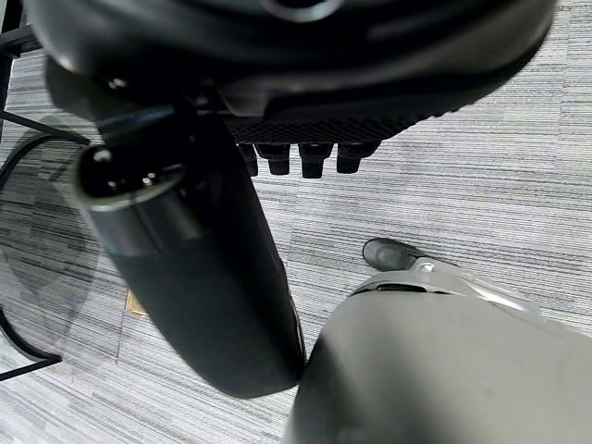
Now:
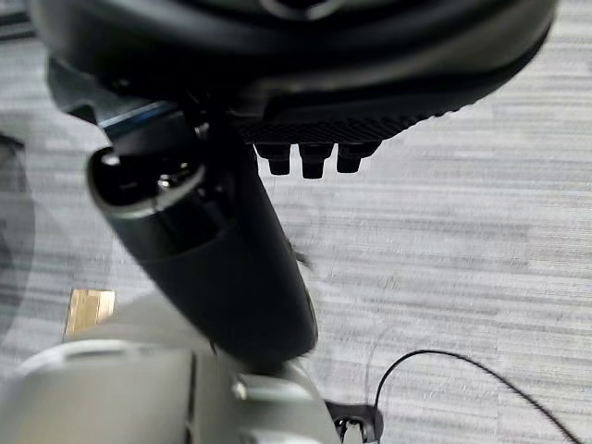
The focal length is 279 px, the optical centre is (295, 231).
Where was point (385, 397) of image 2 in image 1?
hidden
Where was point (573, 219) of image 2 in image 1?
out of view
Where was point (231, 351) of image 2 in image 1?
on the gripper
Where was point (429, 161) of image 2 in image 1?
[468, 171]
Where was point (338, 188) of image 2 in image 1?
[358, 197]
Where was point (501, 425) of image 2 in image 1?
out of view
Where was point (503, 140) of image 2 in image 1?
[569, 148]
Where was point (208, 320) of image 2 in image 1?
on the gripper
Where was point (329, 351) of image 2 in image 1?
hidden
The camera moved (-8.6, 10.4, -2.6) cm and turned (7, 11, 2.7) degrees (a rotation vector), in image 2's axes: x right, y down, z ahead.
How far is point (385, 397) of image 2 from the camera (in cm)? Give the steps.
In image 1: hidden, so can't triangulate
Estimated depth ≈ 61.1 cm
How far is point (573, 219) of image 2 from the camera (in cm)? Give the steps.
In image 1: out of view, so can't triangulate
Estimated depth ≈ 60.6 cm
